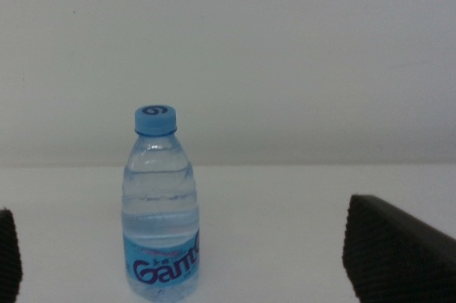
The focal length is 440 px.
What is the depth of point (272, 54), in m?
0.602
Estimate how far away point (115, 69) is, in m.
0.614
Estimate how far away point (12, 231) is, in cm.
11.7
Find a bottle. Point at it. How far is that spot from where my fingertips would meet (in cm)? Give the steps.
Where the fingertips would meet: at (190, 244), depth ≈ 11.9 cm
Bottle: at (160, 206), depth ≈ 33.4 cm
Ahead = object depth - fingertip depth = 33.4 - 11.9 = 21.5 cm
Right of the fingertips ≈ -1.0 cm
Down from the fingertips ≈ 2.9 cm
Straight-line distance = √(ahead² + right² + down²) = √(21.5² + (-1.0)² + 2.9²) = 21.7 cm
